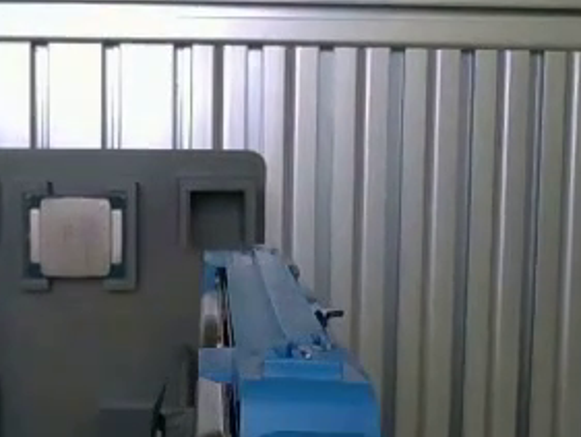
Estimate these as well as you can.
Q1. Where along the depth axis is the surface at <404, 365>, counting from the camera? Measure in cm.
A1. I'd say 47.6 cm.

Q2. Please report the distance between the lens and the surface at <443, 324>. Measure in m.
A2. Close to 0.477 m.

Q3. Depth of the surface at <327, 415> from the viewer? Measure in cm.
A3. It's about 10.6 cm away.

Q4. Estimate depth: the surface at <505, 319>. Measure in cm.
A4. Depth: 48.3 cm.

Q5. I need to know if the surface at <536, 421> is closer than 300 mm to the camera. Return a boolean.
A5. False

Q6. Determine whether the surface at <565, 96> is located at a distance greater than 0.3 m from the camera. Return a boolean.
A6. True

